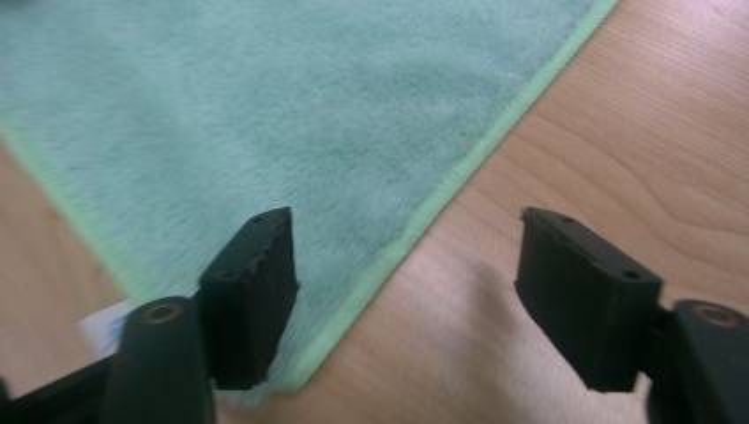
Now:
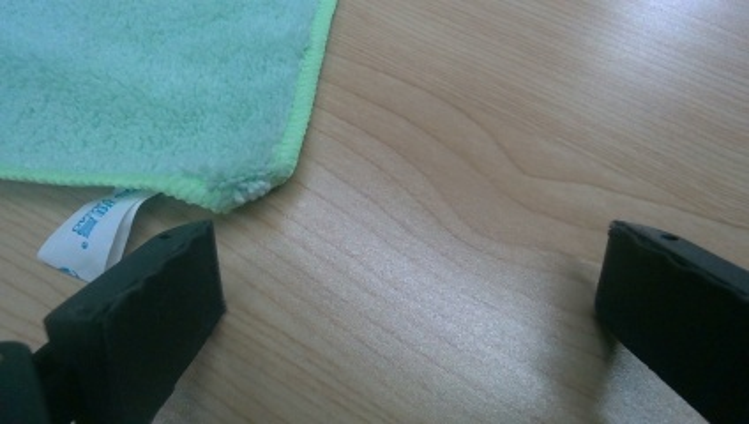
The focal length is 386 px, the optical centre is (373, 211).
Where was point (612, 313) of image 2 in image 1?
on the gripper
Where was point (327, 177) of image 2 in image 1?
[501, 213]
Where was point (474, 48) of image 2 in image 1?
[619, 95]
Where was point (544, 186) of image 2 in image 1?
[695, 232]
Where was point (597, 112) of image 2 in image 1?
[741, 163]
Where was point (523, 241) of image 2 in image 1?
[679, 282]
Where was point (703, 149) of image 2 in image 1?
out of view
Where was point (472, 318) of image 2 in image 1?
hidden
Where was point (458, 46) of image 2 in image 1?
[604, 93]
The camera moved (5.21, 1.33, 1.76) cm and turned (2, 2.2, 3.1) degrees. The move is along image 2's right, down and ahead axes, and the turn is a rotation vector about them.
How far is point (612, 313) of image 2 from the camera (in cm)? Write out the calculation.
Same point in image 1: it moves with the camera, so can't triangulate
Depth by eye ≈ 8.3 cm
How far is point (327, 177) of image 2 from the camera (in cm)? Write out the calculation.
Same point in image 1: (501, 213)
Lens distortion: small
Without the rotation = (501, 213) rotated by (-2, -2.2, -3.1) degrees = (485, 220)
Shift in x = 485 − 327 = 158 px
Pixels from centre = 485 − 373 = 112 px
Depth = (focal length × move right − pixels from centre × move ahead) / shift = (386 × 5.21 − 112 × 1.76) / 158 = (2011.06 − 197.12) / 158 = 1813.94 / 158 = 11.5 cm
